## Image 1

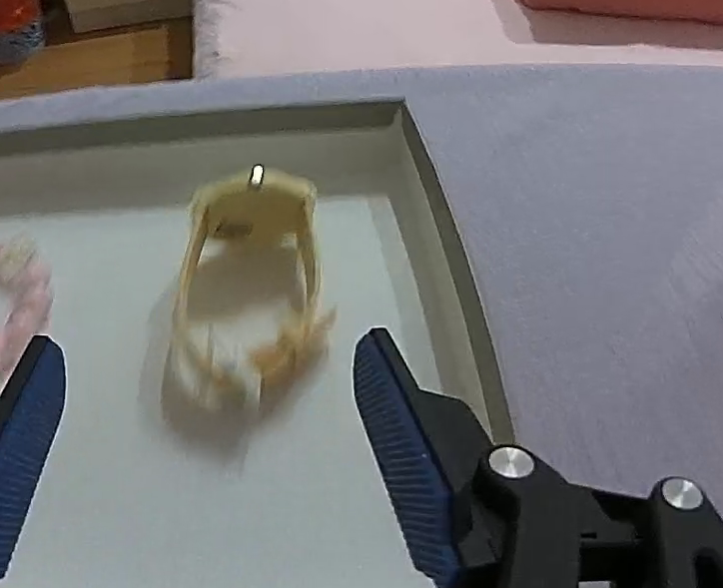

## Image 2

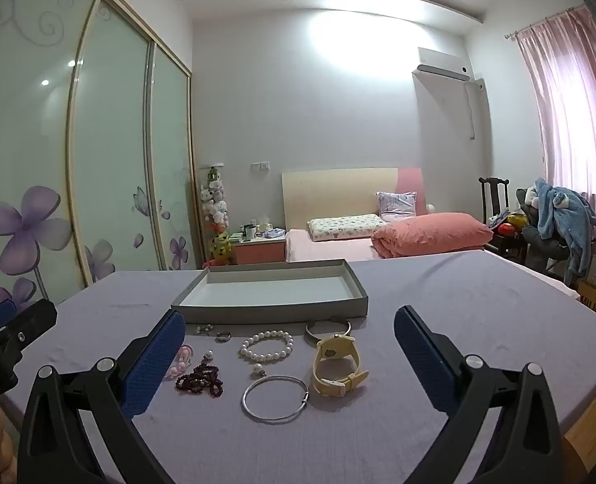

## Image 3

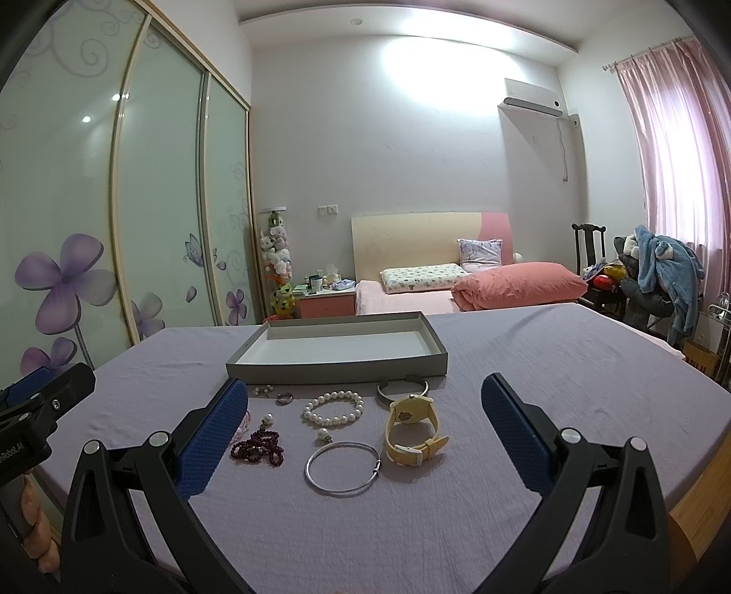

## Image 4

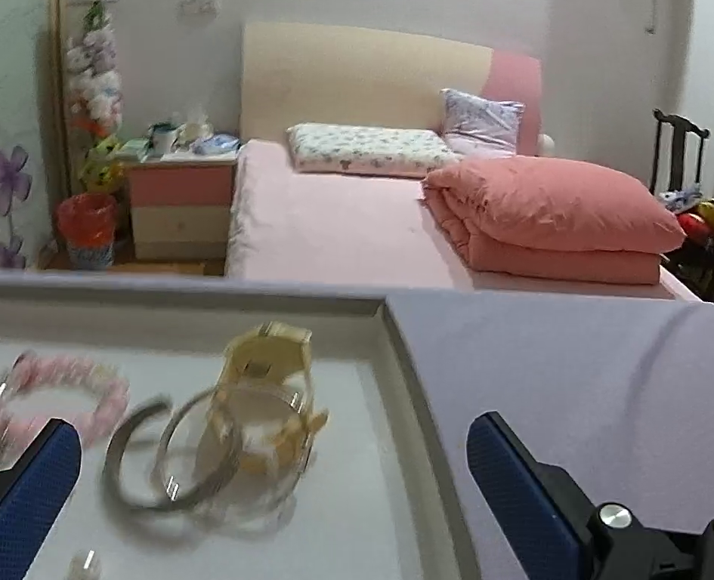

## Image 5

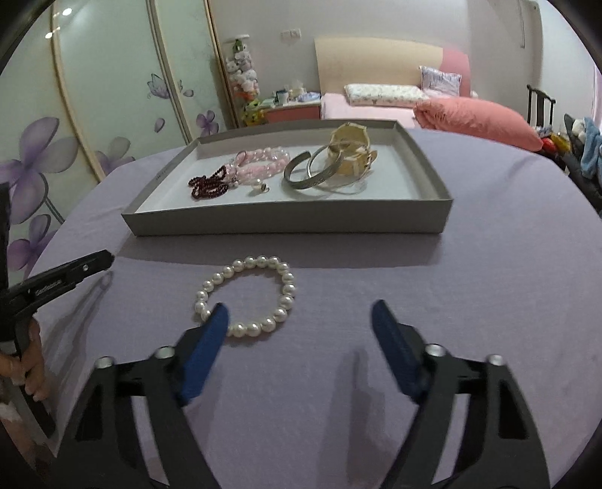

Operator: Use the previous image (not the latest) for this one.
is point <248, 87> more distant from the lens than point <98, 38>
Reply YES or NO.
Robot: YES
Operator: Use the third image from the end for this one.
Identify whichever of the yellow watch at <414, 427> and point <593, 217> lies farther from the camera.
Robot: I'd go with point <593, 217>.
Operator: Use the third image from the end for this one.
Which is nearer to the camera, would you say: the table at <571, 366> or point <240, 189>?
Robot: The table at <571, 366> is nearer the lens.
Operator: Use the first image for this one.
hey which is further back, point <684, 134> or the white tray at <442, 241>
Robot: Point <684, 134> is farther.
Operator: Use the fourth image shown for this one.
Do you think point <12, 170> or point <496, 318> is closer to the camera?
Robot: It's point <496, 318>.
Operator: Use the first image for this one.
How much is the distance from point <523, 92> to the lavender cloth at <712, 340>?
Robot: I'd say 0.174 meters.
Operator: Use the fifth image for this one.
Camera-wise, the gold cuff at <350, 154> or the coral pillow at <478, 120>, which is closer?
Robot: The gold cuff is nearer.
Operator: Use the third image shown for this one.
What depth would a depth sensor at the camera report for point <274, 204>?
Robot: Around 2.351 meters.
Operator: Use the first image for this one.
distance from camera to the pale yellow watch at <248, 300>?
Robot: It's 0.233 meters away.
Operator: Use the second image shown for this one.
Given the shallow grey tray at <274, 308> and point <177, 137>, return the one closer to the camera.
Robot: The shallow grey tray at <274, 308> is nearer the lens.
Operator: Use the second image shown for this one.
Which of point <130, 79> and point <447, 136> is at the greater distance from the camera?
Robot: Point <447, 136>, it's more distant.
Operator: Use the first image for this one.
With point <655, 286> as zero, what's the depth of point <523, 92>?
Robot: Looks like 0.079 meters.
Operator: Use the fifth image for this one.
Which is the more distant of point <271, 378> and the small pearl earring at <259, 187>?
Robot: Farther: the small pearl earring at <259, 187>
